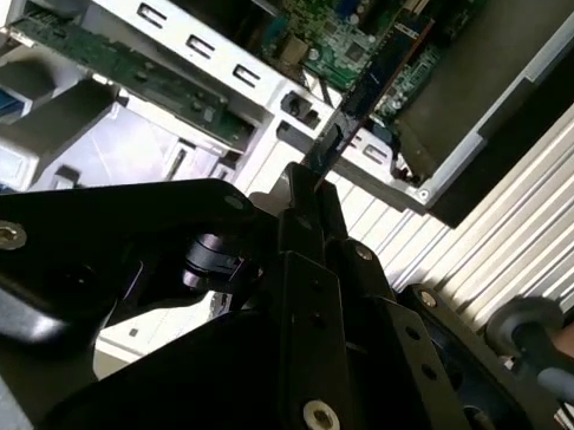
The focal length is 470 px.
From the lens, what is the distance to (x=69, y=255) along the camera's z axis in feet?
0.244

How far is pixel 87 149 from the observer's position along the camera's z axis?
388 mm

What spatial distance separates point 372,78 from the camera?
0.460 feet

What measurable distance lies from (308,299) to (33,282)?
45 millimetres

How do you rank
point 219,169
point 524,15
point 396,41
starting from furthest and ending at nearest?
point 219,169
point 524,15
point 396,41

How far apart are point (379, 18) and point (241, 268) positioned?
28.1 centimetres

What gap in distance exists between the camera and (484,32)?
30.9 centimetres

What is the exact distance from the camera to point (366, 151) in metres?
0.216

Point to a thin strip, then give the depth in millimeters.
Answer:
[377, 83], 139 millimeters

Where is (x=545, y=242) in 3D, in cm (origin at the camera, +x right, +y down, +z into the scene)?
(24.7, 2.6, 44.4)

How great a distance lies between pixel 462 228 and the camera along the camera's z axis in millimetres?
435

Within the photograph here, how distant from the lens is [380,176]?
221 mm

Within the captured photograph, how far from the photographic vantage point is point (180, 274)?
0.333 ft

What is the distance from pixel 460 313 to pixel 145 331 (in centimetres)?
33.3

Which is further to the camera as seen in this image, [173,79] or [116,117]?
[116,117]

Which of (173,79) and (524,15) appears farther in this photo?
(173,79)

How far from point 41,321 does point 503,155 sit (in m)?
0.210

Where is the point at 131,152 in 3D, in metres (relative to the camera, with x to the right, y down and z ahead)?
(-0.130, -0.052, 0.390)
